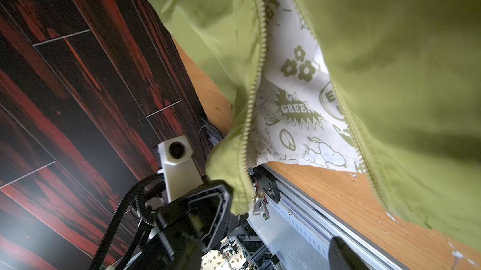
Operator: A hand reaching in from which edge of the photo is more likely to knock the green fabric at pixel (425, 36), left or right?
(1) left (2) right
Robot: 2
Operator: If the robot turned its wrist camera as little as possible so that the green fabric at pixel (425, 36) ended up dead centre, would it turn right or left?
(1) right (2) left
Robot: 1
